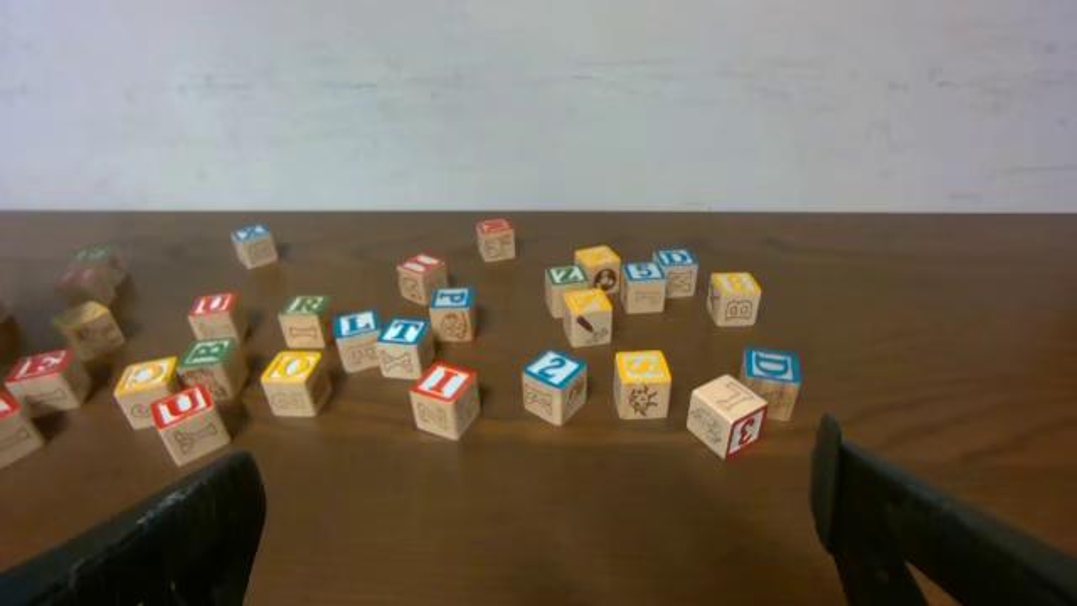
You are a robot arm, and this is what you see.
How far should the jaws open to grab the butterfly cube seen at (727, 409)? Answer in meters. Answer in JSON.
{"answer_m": 0.044}
